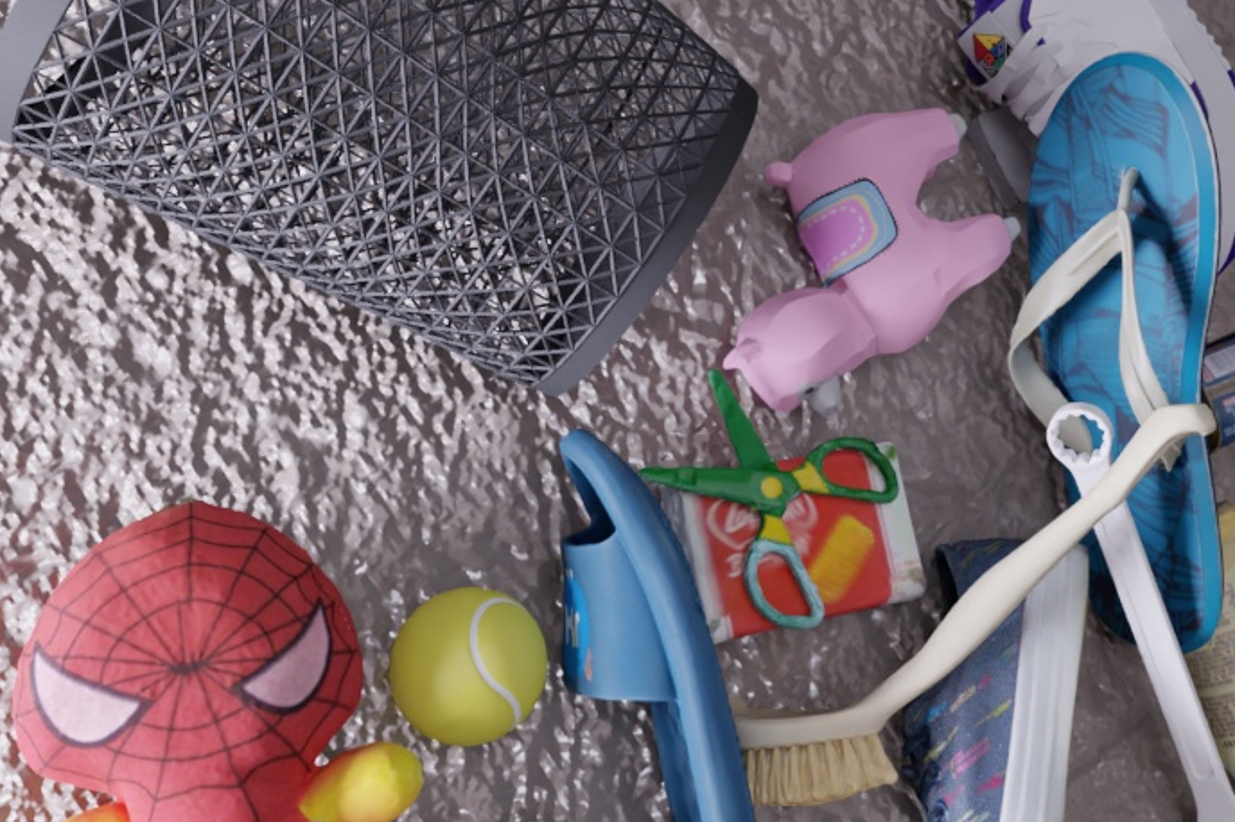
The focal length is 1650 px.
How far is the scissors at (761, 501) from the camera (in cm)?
74.9
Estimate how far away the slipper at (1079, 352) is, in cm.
78.8
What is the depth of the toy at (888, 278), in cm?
80.8
